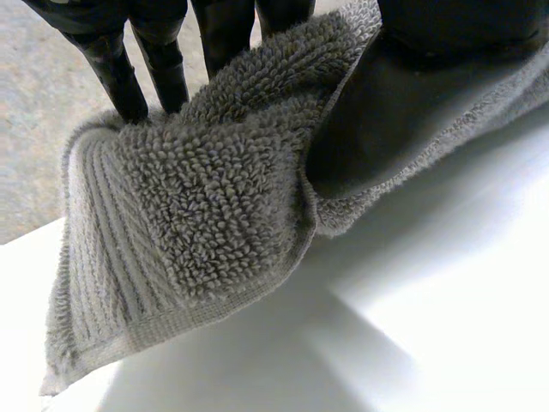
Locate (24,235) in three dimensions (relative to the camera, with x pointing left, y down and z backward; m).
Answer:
(0.424, 0.045, -0.564)

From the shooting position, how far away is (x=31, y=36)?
20.20 inches

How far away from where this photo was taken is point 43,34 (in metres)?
0.519

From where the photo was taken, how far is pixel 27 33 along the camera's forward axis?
511 mm

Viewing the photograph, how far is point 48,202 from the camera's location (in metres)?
0.581

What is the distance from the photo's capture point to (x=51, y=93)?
0.543m

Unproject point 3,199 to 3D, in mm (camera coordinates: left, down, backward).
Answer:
(448, -15, -551)

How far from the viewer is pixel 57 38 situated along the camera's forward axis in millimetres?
528

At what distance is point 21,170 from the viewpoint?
551 millimetres

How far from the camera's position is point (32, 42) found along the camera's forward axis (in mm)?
515

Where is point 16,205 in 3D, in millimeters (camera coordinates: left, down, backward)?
(435, -6, -561)

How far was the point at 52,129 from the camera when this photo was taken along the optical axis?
55.6 cm
